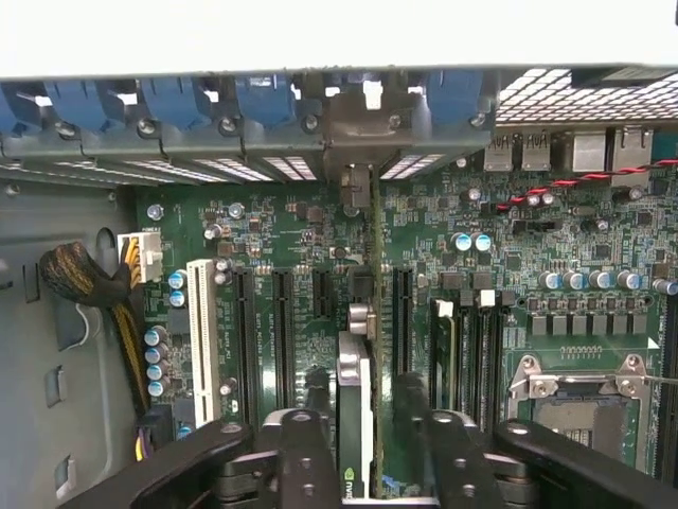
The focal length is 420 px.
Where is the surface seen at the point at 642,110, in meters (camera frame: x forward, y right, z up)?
(0.155, 0.115, 0.056)

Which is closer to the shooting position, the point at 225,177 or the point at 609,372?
the point at 225,177

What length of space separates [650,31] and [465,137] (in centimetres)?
4.4

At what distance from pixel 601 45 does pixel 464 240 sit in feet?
0.48

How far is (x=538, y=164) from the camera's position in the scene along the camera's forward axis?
191 millimetres

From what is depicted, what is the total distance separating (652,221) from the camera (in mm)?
210

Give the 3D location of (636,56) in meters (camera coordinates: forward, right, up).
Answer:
(0.060, 0.044, 0.030)

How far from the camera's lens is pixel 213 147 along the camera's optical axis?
0.10 meters

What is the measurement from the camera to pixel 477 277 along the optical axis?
209mm

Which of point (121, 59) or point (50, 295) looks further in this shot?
point (50, 295)

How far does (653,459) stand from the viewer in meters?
0.22

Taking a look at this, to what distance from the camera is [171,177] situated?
0.552ft

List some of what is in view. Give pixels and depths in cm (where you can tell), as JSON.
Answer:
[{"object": "motherboard", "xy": [287, 227], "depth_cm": 21.2}, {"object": "gpu", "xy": [359, 366]}]

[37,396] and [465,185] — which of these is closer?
[37,396]

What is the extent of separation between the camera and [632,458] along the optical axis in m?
0.22

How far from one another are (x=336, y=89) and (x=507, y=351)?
172 millimetres

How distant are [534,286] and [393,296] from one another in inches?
2.87

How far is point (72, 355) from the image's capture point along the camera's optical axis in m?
0.17
